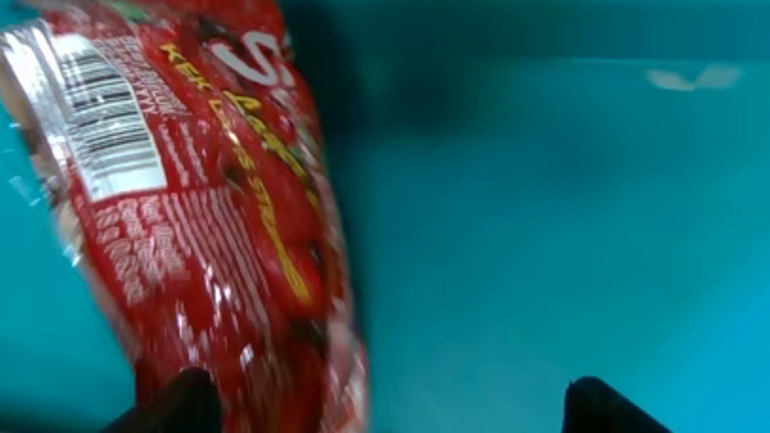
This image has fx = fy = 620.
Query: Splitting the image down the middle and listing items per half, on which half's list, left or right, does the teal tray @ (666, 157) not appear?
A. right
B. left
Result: B
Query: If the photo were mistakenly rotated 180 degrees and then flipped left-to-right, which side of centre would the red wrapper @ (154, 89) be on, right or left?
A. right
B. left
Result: B
